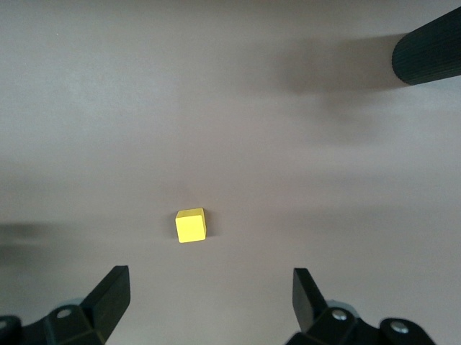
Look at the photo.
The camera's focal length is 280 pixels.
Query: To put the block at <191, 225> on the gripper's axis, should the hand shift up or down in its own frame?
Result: down
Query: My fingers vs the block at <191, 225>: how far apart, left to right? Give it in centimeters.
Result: left 6.2cm
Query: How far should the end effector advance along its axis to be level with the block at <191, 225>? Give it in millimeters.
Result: 346mm
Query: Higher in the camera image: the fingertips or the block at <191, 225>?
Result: the block at <191, 225>
